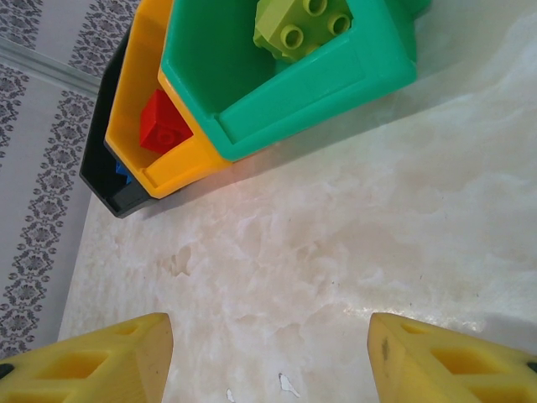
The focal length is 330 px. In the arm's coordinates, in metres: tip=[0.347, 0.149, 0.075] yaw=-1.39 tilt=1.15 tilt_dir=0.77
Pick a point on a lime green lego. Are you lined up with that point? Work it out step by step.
Lime green lego: at (291, 28)
Where the gripper would land if lowered straight down: (397, 334)
Gap right in the picture ~ 0.006 m (measured in the arm's xy plane; from this camera angle, the point appears left of the landing spot)
Gap up in the picture ~ 0.122 m
Picture right, in the arm's axes = (cos(yaw), sin(yaw)) = (cos(-1.39), sin(-1.39)) = (0.180, -0.984)
Picture up, in the arm's axes = (-sin(yaw), cos(yaw)) = (0.984, 0.180)
Move = gap right * picture right + gap up * picture up = 0.006 * (0.180, -0.984) + 0.122 * (0.984, 0.180) = (0.121, 0.016) m
New position = tip + move = (0.347, 0.149) + (0.121, 0.016) = (0.468, 0.165) m
Length of the move = sqrt(0.121**2 + 0.016**2) = 0.122 m
Lined up (within 0.02 m)? 0.122 >= 0.02, so no
